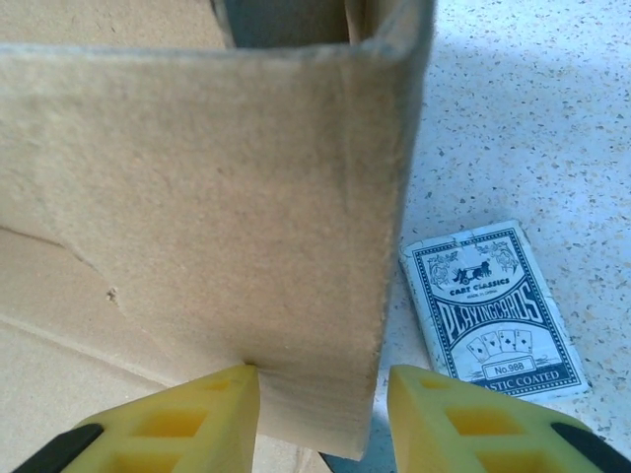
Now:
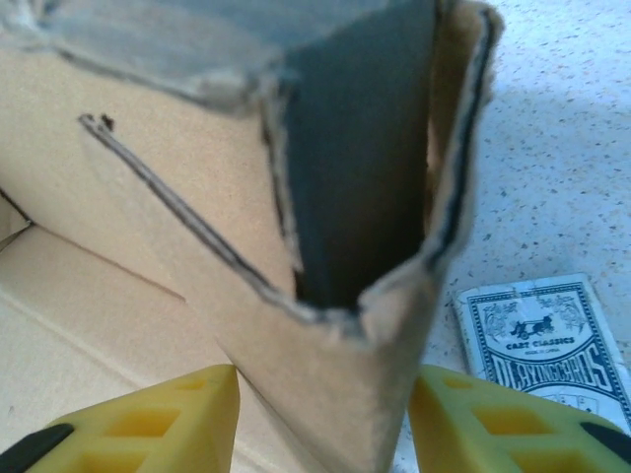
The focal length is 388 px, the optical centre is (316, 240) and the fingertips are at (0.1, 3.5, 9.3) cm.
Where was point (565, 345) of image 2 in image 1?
[501, 286]
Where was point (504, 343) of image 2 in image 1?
[447, 290]
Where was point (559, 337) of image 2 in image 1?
[496, 279]
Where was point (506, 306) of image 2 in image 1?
[448, 256]
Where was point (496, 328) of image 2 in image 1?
[440, 277]
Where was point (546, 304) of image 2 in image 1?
[484, 250]
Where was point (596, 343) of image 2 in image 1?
[528, 281]
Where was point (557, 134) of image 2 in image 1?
[487, 95]
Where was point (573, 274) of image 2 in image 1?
[506, 221]
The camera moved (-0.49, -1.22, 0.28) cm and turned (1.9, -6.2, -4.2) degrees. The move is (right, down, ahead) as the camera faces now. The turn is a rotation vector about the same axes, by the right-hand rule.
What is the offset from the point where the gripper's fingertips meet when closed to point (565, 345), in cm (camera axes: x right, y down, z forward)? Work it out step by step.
Match in image 1: (501, 286)
Lens distortion: small
With the camera's turn undone = (501, 286) rotated by (-1.9, 6.2, 4.2) degrees = (552, 318)
Parallax in y = 318 − 345 = -27 px
Pixels from centre = 318 − 240 = 78 px
Depth = (focal length × move down − pixels from centre × move ahead) / parallax = (388 × (-1.22) − 78 × 0.28) / (-27) = (-473.36 − 21.84) / (-27) = -495.2 / (-27) = 18.3 cm
Right of the camera ≈ 11.9 cm
Down from the camera ≈ 5.0 cm
From the fingertips = (right, down, depth) − fingertips = (11.9, 5.0, 18.3) − (0.1, 3.5, 9.3) = (11.8, 1.5, 9.0) cm
Between the fingers? no
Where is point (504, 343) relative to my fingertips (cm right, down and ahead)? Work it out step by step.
Match in image 1: (447, 290)
Lens distortion: small
With the camera's turn undone = (447, 290) rotated by (-1.9, 6.2, 4.2) degrees = (492, 317)
Parallax in y = 317 − 343 = -26 px
Pixels from centre = 317 − 240 = 77 px
Depth = (focal length × move down − pixels from centre × move ahead) / parallax = (388 × (-1.22) − 77 × 0.28) / (-26) = (-473.36 − 21.56) / (-26) = -494.92 / (-26) = 19.0 cm
Right of the camera = (x − centre x) × depth / focal length = (504 − 316) × 19.0 / 388 = 9.2 cm
Down from the camera = (y − centre y) × depth / focal length = (343 − 240) × 19.0 / 388 = 5.0 cm
From the fingertips = (right, down, depth) − fingertips = (9.2, 5.0, 19.0) − (0.1, 3.5, 9.3) = (9.1, 1.5, 9.7) cm
Between the fingers? no
